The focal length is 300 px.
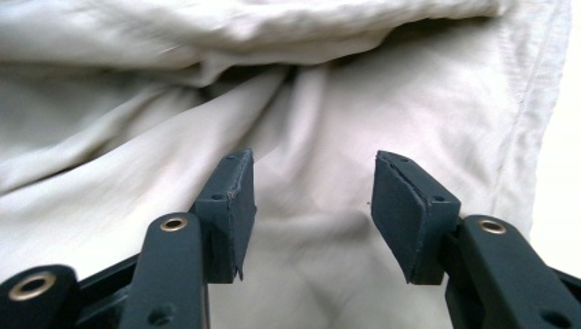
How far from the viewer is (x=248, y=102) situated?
15.3 cm

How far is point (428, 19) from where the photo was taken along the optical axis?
0.198 m

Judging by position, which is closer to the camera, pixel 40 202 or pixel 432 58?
pixel 40 202

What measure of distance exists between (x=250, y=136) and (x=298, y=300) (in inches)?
3.26

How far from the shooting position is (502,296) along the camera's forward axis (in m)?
0.049

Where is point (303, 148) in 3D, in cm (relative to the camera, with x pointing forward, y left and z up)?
(13.7, -0.6, 0.7)

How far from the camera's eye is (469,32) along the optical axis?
0.190 meters

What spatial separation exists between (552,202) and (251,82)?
0.155 metres

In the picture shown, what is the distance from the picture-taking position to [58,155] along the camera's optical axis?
126mm

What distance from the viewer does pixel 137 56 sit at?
0.413 feet

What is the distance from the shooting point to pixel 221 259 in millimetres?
73

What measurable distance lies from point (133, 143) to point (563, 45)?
25.8 centimetres

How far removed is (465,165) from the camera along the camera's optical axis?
0.133 m

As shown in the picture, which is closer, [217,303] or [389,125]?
[217,303]

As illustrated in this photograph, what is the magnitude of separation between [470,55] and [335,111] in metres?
0.096

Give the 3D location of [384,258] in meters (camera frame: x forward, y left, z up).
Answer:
(0.105, -0.033, -0.033)

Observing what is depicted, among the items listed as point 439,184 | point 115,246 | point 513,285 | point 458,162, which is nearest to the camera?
point 513,285

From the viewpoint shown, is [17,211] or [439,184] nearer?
[439,184]

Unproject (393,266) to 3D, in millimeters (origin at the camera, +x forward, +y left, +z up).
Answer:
(102, -36, -35)

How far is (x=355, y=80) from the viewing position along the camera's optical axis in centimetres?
17.5

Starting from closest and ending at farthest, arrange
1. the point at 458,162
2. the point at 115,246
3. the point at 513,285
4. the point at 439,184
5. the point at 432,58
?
the point at 513,285 → the point at 439,184 → the point at 115,246 → the point at 458,162 → the point at 432,58

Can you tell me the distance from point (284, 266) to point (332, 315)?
2.2cm

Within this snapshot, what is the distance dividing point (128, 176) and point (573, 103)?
0.766ft
